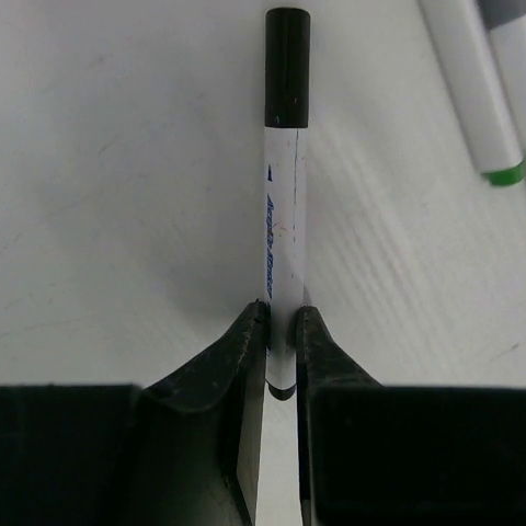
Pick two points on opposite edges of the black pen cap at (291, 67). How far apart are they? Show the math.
True size ≈ 1.2 cm
Endpoints: (265, 67), (308, 67)
Size in pixels = 308 - 265 = 43 px
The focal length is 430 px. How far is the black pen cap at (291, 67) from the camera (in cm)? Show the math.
Distance = focal length × true size / size in pixels = 430 × 1.2 / 43 = 12.0 cm
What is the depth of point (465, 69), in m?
0.119
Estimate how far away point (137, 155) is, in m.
0.127
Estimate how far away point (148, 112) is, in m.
0.123
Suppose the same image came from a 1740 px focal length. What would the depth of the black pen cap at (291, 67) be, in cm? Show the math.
Distance = focal length × true size / size in pixels = 1740 × 1.2 / 43 = 48.6 cm
